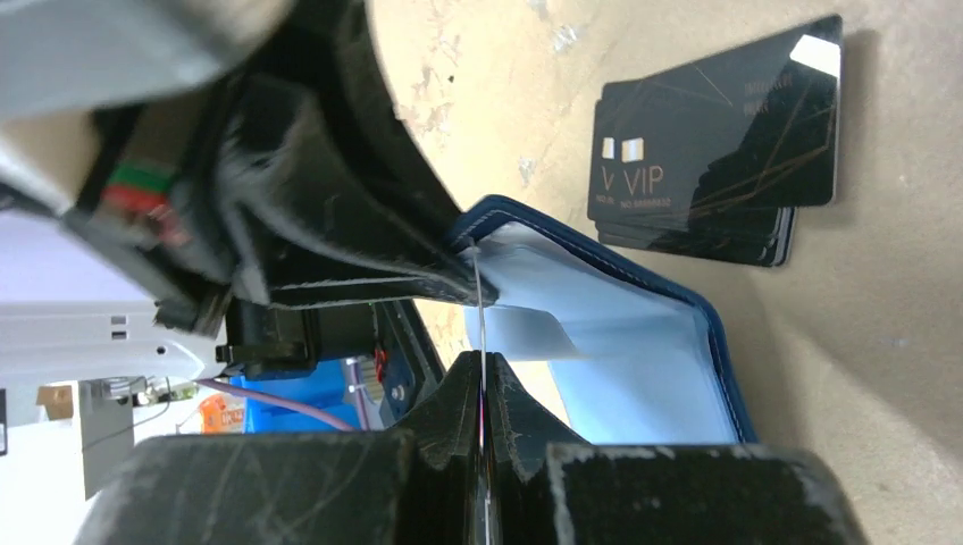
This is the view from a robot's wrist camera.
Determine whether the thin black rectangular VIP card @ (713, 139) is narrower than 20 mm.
No.
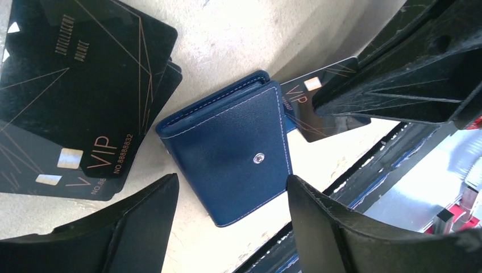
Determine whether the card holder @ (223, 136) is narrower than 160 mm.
Yes.
